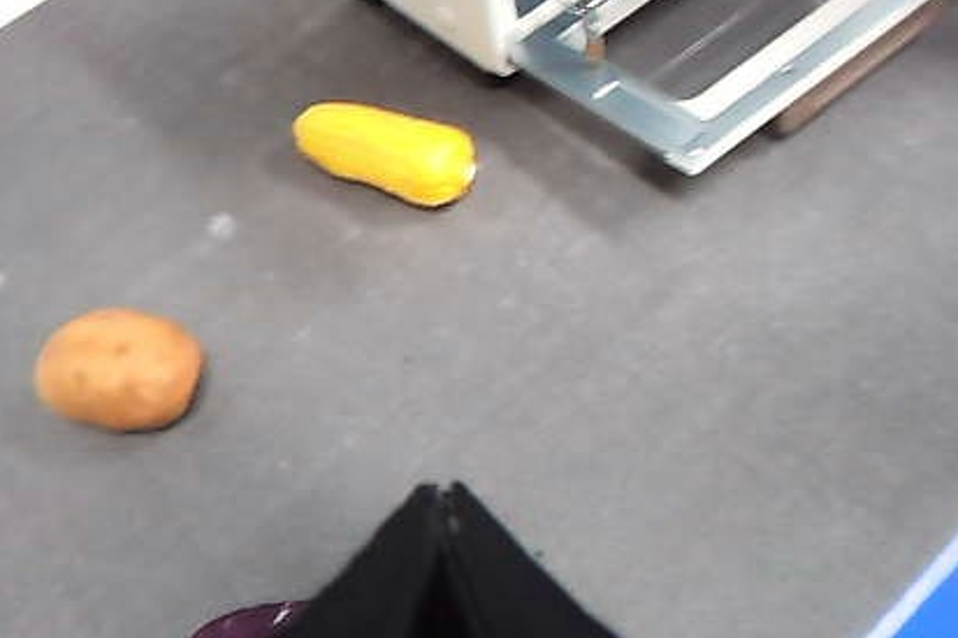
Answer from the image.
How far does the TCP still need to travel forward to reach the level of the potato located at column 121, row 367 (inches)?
15.2
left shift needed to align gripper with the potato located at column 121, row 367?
yes
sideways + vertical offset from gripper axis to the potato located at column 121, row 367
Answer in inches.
left 6.4; down 5.8
